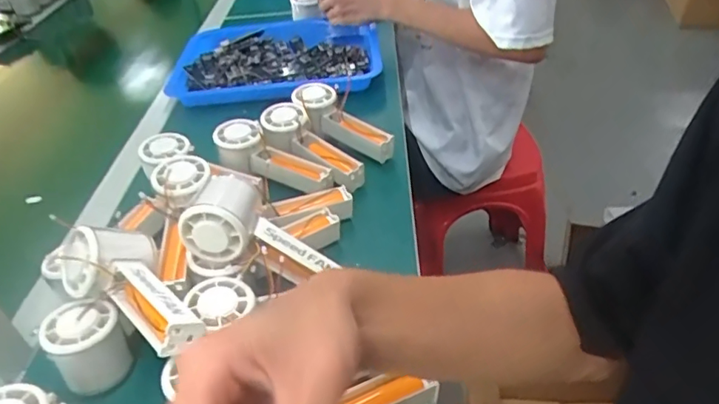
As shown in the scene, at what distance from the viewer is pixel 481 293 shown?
0.357m

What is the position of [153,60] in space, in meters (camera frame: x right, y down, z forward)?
(-0.515, -0.354, 1.329)

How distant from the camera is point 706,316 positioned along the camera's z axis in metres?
0.271

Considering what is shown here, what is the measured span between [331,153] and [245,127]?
10.9 cm

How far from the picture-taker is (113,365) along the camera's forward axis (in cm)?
43.9

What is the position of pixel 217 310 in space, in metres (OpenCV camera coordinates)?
(-0.112, 0.086, 0.420)

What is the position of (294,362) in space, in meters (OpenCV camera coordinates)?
(-0.025, 0.062, 0.206)

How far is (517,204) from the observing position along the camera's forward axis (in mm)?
1114

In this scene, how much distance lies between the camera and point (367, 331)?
27.7 centimetres

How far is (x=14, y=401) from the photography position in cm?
37.2

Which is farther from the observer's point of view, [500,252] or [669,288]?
[500,252]

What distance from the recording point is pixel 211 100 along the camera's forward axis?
2.597 feet

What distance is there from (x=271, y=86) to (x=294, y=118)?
184 mm

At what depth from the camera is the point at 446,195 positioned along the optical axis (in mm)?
1051

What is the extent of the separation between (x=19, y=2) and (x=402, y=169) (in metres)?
1.073

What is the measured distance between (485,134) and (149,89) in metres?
0.960

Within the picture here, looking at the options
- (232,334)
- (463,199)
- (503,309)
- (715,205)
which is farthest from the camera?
(463,199)

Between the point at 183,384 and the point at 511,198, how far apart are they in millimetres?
987

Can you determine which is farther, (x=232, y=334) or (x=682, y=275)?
(x=682, y=275)

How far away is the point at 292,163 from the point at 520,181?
0.637 metres

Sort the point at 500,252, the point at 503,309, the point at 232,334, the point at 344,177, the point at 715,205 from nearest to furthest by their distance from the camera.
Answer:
the point at 232,334, the point at 715,205, the point at 503,309, the point at 344,177, the point at 500,252

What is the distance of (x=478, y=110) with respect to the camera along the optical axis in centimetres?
93.2

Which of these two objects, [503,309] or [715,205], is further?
[503,309]
